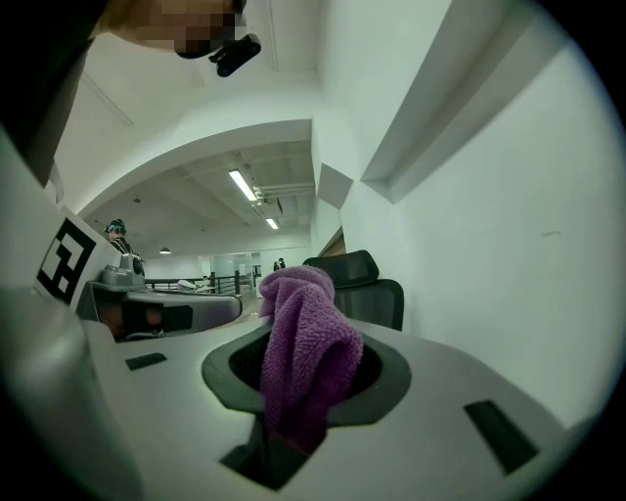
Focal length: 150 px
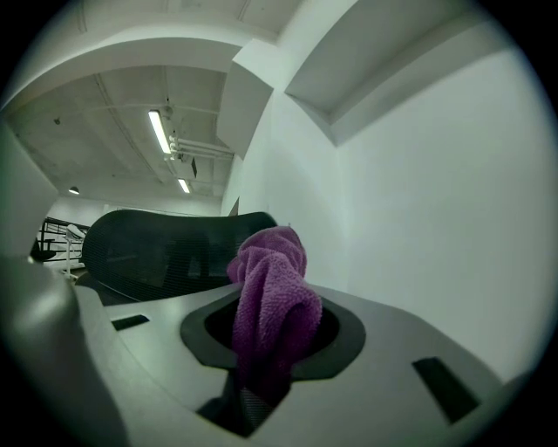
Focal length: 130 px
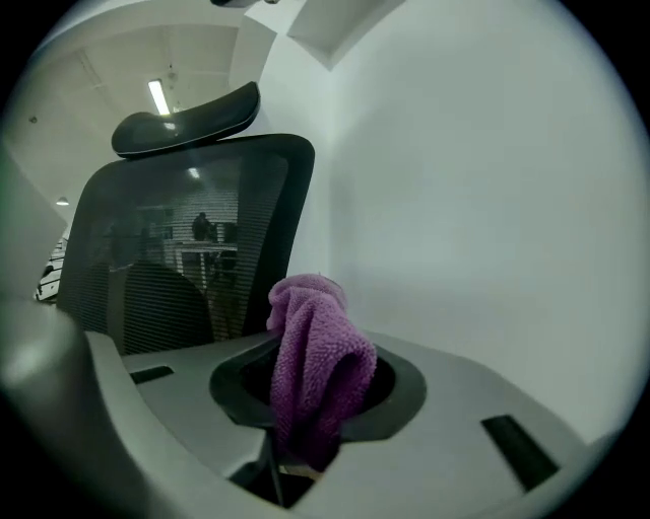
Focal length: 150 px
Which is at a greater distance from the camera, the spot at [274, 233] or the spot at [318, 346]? the spot at [274, 233]
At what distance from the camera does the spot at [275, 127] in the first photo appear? roughly 97.6 cm
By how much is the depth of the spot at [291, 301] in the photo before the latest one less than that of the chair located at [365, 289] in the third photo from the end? 57.2 cm
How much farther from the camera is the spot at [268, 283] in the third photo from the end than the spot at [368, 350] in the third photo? 4.5 cm
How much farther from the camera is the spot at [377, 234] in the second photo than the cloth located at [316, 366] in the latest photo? 16.8 cm
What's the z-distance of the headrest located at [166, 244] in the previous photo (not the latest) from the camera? roughly 18.8 cm
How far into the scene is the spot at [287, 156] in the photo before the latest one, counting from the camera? roughly 25.3 cm
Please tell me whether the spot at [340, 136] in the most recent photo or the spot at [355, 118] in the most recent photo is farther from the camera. the spot at [340, 136] in the most recent photo
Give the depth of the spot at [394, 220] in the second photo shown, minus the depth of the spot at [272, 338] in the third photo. 12.2 cm
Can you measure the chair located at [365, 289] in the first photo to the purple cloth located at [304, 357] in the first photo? roughly 64.2 cm
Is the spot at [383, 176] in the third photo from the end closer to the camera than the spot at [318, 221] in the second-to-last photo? no
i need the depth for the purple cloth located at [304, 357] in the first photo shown roughly 6.1 cm
